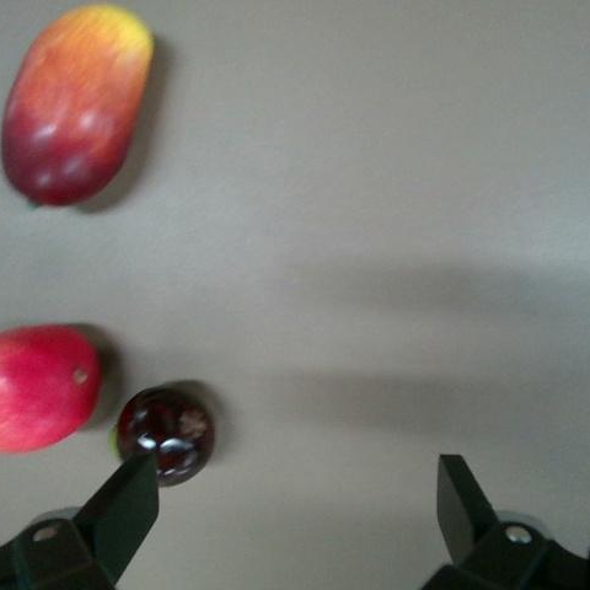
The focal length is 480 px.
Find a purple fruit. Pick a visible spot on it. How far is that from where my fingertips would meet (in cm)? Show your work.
Where the fingertips would meet: pixel (297, 480), depth ≈ 16.4 cm
Purple fruit: pixel (165, 433), depth ≈ 27.8 cm
Forward = object depth − fingertip depth = 27.8 − 16.4 = 11.4 cm
Right of the fingertips ≈ -8.4 cm
Down from the fingertips ≈ 1.6 cm
Distance = √(forward² + right² + down²) = √(11.4² + (-8.4)² + 1.6²) = 14.3 cm
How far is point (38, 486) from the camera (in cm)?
33.1
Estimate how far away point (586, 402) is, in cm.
32.9
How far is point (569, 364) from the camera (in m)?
0.326
